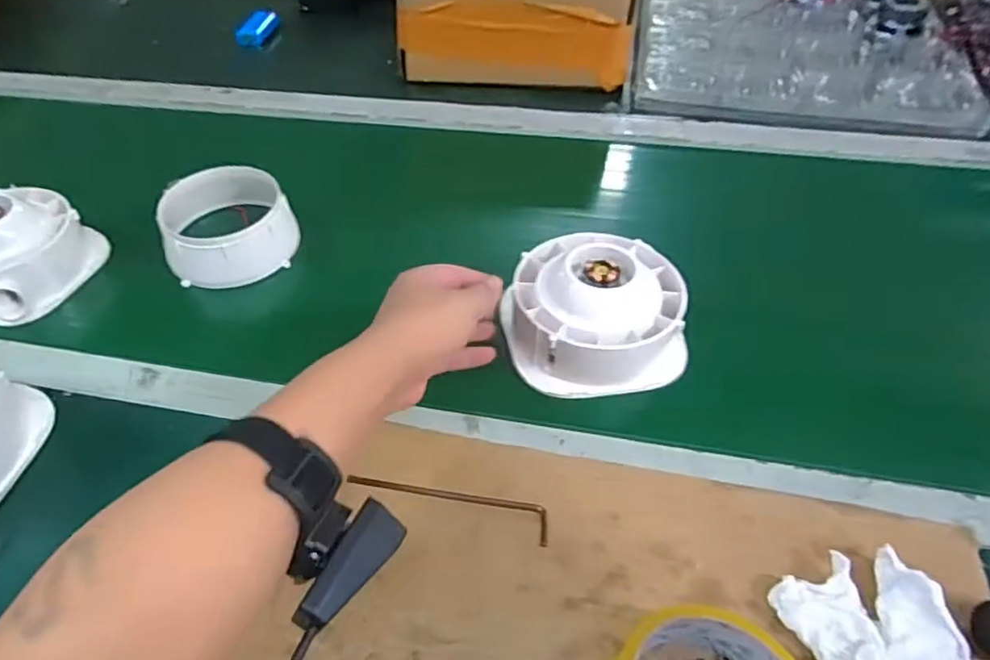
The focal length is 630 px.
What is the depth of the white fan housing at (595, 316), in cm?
49.3
